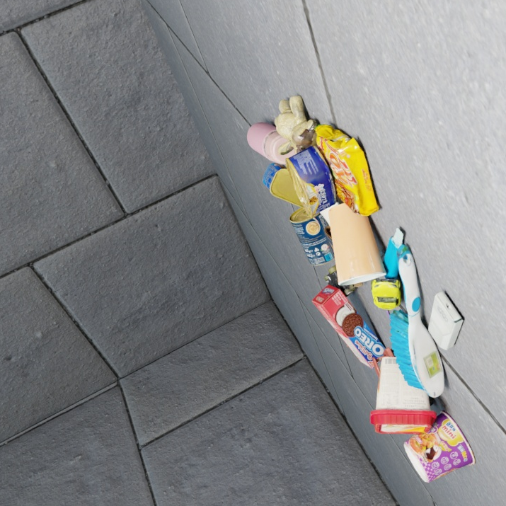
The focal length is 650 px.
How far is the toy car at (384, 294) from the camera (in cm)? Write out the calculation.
Edges: (385, 279), (385, 310)
Real span across the view ≈ 5.1 cm
Apparent span = 310 − 279 = 31 px
Depth = focal length × real span / apparent span = 650 × 5.1 / 31 = 106.9 cm
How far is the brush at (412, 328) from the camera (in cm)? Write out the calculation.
Edges: (398, 252), (437, 397)
Real span across the view ≈ 24.0 cm
Apparent span = √((437 − 398)² + (397 − 252)²) = 150 px
Depth = focal length × real span / apparent span = 650 × 24.0 / 150 = 104.0 cm
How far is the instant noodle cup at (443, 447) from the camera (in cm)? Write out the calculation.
Edges: (411, 464), (464, 434)
Real span across the view ≈ 11.3 cm
Apparent span = √((464 − 411)² + (464 − 434)²) = 61 px
Depth = focal length × real span / apparent span = 650 × 11.3 / 61 = 120.4 cm
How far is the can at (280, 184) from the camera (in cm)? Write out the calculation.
Edges: (275, 163), (294, 205)
Real span across the view ≈ 9.1 cm
Apparent span = √((294 − 275)² + (205 − 163)²) = 46 px
Depth = focal length × real span / apparent span = 650 × 9.1 / 46 = 128.6 cm
